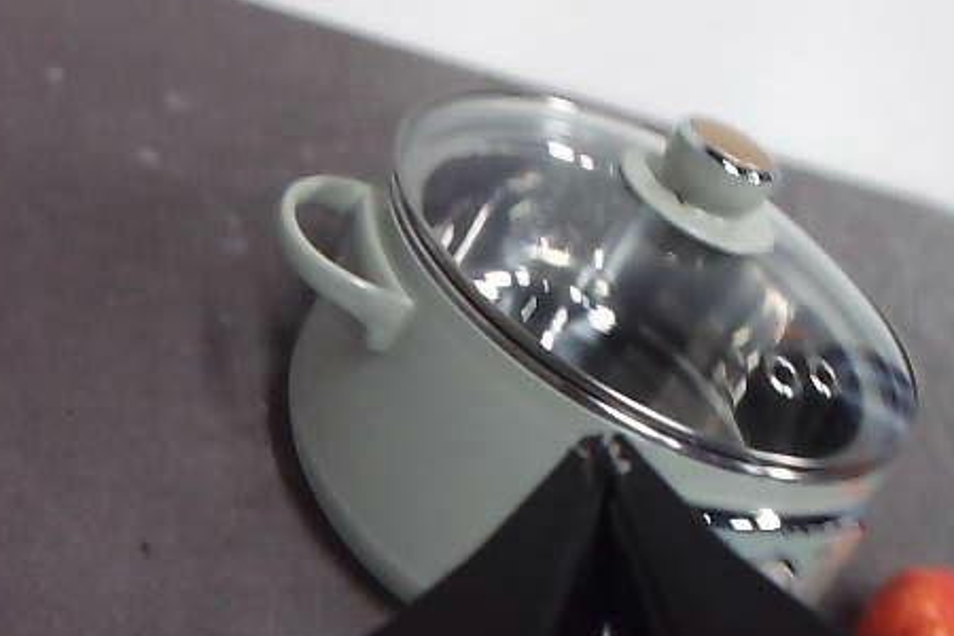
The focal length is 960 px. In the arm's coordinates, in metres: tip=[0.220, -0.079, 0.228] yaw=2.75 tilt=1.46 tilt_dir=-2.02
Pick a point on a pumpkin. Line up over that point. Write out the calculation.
Pumpkin: at (938, 607)
Going straight down, the gripper lands: below the picture
Error right in the picture ≈ 0.253 m
Error up in the picture ≈ 0.220 m
Picture right, in the arm's axes = (cos(yaw), sin(yaw)) = (cos(2.75), sin(2.75)) = (-0.924, 0.382)
Picture up, in the arm's axes = (-sin(yaw), cos(yaw)) = (-0.382, -0.924)
Move = error right · picture right + error up · picture up = 0.253 · (-0.924, 0.382) + 0.220 · (-0.382, -0.924) = (-0.318, -0.107) m
Goal = tip + move = (0.220, -0.079) + (-0.318, -0.107) = (-0.098, -0.186) m
Length of the move = √((-0.318)² + (-0.107)²) = 0.336 m
Already lined up (within 0.02 m)? 0.336 ≥ 0.02, so no
